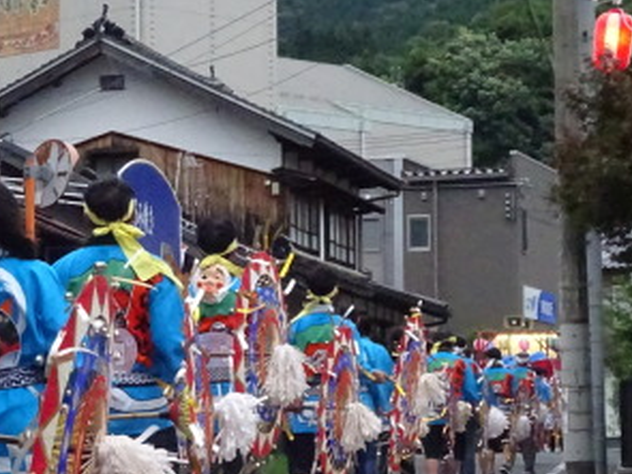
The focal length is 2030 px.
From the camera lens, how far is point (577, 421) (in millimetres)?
19268

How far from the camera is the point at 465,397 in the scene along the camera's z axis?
23.6 meters

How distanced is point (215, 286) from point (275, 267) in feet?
3.28

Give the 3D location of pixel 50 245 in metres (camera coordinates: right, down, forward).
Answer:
(-3.50, 0.11, 26.63)

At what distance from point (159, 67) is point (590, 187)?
20691 millimetres

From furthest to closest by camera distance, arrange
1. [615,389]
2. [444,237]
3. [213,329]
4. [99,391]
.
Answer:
[444,237] > [615,389] > [213,329] > [99,391]

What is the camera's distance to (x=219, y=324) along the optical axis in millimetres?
12453

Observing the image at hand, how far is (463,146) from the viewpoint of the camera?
213ft

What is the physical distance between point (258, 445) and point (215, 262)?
1.28m

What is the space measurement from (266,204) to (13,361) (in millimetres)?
33443

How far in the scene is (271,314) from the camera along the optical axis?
13397 mm

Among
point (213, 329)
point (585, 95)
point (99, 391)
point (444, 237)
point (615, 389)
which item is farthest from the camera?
point (444, 237)

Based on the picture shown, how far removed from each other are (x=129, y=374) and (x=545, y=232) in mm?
53427

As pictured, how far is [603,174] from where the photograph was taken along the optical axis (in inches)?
698

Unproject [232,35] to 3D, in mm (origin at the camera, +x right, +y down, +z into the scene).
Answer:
(-2236, -5380, 54378)

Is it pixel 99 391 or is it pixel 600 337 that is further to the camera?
pixel 600 337

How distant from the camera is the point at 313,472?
14485 millimetres

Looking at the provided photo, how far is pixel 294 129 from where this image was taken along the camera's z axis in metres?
39.1

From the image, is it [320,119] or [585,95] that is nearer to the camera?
[585,95]

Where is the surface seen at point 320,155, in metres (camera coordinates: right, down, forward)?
(0.08, -1.67, 41.89)

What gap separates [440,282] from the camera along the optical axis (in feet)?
184

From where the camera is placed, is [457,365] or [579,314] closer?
[579,314]

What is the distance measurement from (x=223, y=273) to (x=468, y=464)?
42.9ft
